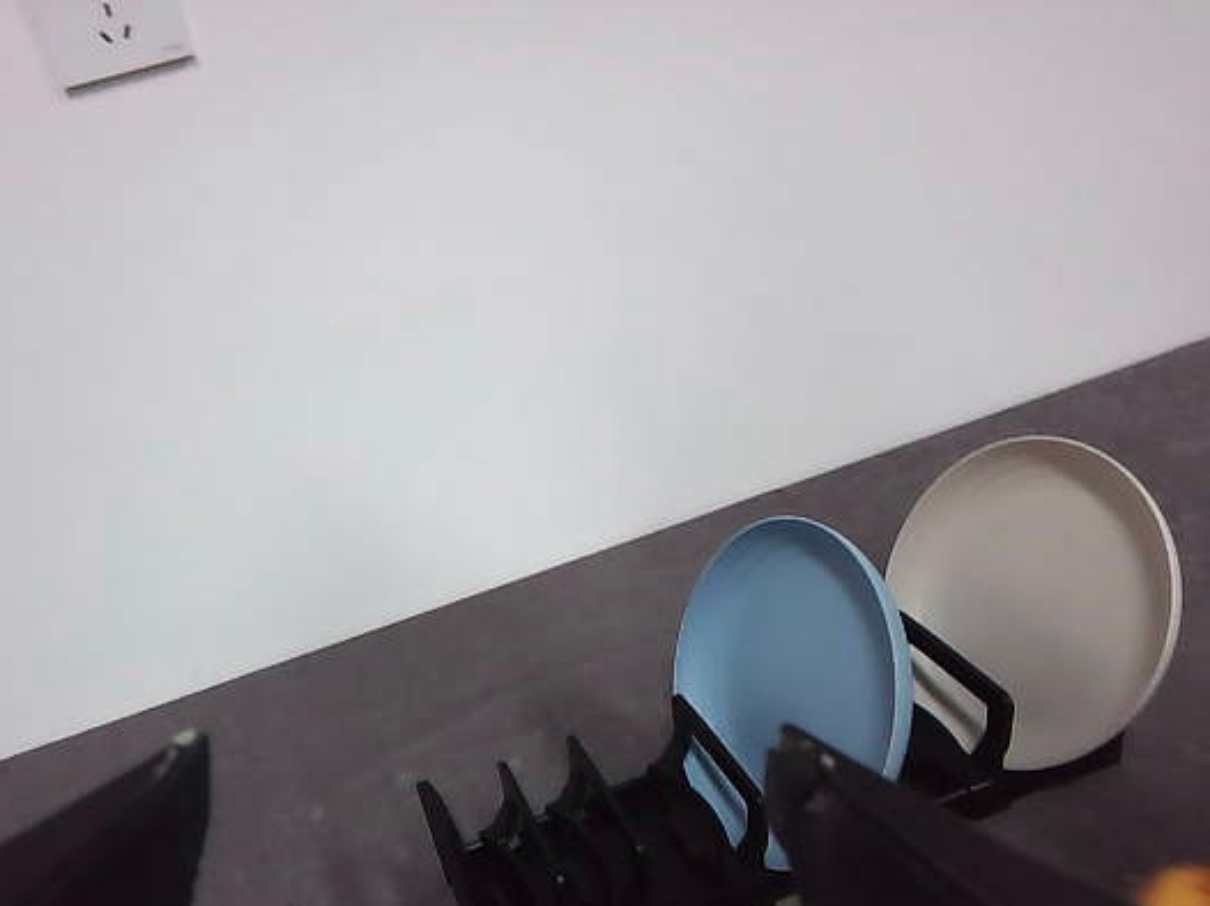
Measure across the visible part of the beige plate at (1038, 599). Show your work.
Real size ≈ 18.3 cm
Opposite edges: (964, 459), (1134, 716)
Apparent size = sqrt((1134 - 964)^2 + (716 - 459)^2) = 308 px
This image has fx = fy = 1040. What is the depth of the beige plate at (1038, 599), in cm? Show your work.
Depth = focal length * real size / apparent size = 1040 * 18.3 / 308 = 61.8 cm
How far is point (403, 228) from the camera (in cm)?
78.0
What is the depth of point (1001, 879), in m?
0.09
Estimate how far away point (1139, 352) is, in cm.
99.2
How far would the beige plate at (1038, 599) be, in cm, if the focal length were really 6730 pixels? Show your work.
Depth = focal length * real size / apparent size = 6730 * 18.3 / 308 = 399.9 cm
